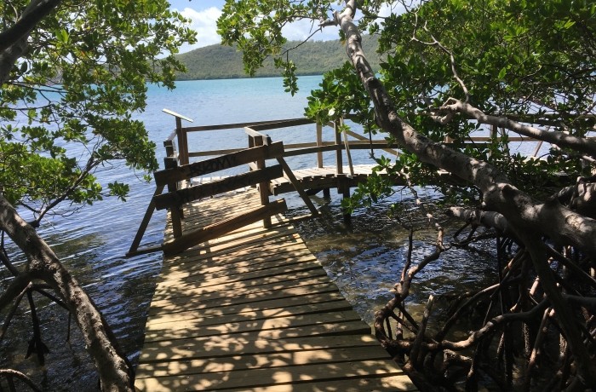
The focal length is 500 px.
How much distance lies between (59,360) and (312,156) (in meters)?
20.0

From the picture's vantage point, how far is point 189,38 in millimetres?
8375

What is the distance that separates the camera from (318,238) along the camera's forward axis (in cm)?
1195

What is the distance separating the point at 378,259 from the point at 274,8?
17.1ft

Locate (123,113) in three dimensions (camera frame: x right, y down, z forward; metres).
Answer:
(-2.91, -1.37, 8.34)

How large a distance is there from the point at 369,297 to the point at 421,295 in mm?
871

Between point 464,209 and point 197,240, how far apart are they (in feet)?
14.3

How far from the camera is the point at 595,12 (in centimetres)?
432

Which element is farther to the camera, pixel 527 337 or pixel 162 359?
pixel 527 337

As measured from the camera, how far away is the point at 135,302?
9.10m

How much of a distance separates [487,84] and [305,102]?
61.6m

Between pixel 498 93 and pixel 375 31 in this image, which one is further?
pixel 375 31

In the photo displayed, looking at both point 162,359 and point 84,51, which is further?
point 84,51

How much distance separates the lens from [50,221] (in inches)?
625

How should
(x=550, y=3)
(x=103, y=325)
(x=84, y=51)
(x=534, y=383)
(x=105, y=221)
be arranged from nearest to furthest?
(x=103, y=325) → (x=550, y=3) → (x=534, y=383) → (x=84, y=51) → (x=105, y=221)

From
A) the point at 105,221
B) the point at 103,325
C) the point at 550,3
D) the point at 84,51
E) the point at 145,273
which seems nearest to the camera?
the point at 103,325

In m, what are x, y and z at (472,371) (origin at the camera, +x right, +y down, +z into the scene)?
(1.76, 1.77, 5.04)

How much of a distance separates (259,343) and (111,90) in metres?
4.83

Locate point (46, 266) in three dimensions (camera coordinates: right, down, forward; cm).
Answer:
(-184, 51, 367)

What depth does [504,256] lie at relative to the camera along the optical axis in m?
8.28

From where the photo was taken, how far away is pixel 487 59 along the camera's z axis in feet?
18.0

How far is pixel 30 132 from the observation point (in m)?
7.97

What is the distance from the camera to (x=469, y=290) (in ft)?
27.6
